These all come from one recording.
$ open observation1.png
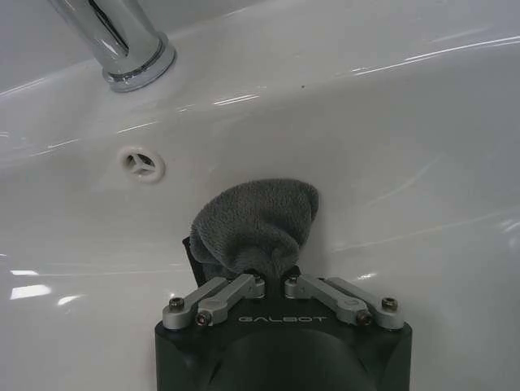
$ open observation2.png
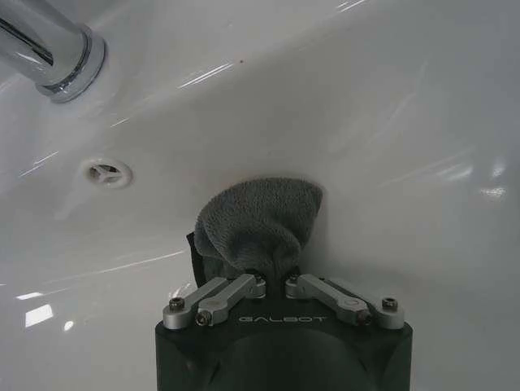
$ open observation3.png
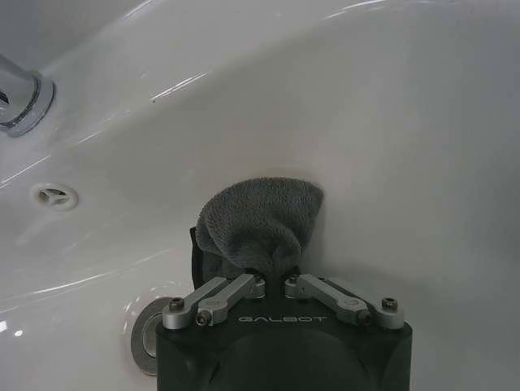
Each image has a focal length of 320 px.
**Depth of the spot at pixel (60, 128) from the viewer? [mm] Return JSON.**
{"answer_mm": 192}

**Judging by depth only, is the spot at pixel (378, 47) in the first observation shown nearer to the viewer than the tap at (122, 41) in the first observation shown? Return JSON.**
{"answer": true}

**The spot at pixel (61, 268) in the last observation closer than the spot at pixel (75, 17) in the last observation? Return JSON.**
{"answer": false}

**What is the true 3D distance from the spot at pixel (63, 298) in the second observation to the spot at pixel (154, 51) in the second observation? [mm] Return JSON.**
{"answer_mm": 231}

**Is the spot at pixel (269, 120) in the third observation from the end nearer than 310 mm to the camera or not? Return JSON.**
{"answer": true}

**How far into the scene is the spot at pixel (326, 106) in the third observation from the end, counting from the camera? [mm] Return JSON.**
{"answer_mm": 164}

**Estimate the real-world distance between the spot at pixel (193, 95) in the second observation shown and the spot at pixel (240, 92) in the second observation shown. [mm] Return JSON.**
{"answer_mm": 25}

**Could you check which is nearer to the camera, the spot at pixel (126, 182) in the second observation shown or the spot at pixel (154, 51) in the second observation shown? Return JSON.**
{"answer": "spot at pixel (154, 51) in the second observation shown"}

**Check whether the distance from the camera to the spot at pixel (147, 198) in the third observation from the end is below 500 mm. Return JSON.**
{"answer": true}

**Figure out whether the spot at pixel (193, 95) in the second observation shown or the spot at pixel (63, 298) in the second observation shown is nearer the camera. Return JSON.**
{"answer": "spot at pixel (193, 95) in the second observation shown"}

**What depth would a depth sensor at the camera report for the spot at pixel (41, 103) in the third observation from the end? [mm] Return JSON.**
{"answer_mm": 213}

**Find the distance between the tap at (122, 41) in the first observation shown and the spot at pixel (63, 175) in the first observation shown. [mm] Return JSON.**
{"answer_mm": 94}

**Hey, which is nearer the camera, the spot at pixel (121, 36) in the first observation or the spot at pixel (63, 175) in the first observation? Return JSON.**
{"answer": "spot at pixel (121, 36) in the first observation"}

